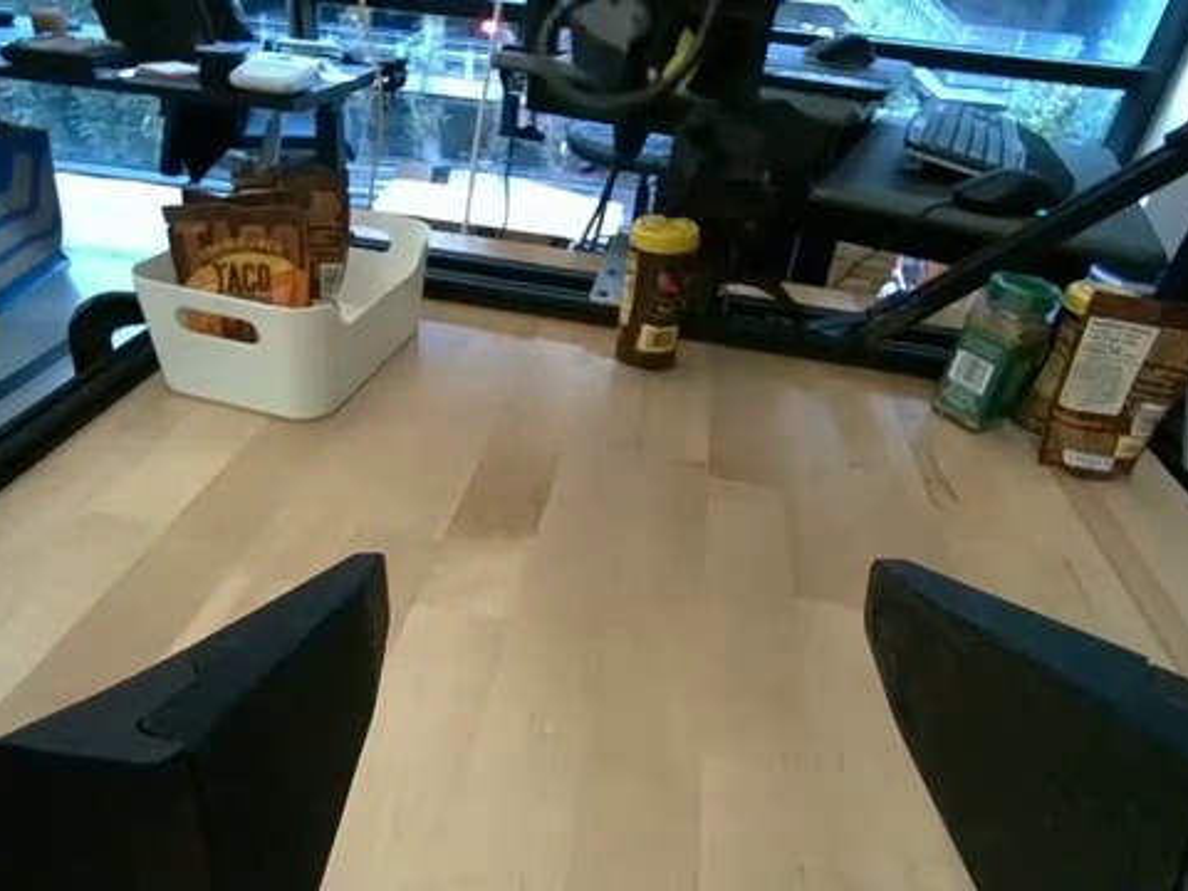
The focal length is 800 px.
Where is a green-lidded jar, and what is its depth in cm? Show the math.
Pixel: (1003, 345)
Edges: (969, 426), (1031, 274)
Apparent size = √((1031 − 969)² + (426 − 274)²) = 164 px
Real size ≈ 11.2 cm
Distance = focal length × real size / apparent size = 800 × 11.2 / 164 = 54.6 cm
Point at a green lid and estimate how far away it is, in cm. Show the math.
Pixel: (1018, 293)
Edges: (988, 289), (1059, 297)
Apparent size = √((1059 − 988)² + (297 − 289)²) = 71 px
Real size ≈ 4.6 cm
Distance = focal length × real size / apparent size = 800 × 4.6 / 71 = 51.8 cm
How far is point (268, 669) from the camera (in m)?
0.072
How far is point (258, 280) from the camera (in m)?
0.498
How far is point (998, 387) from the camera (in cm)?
56.3
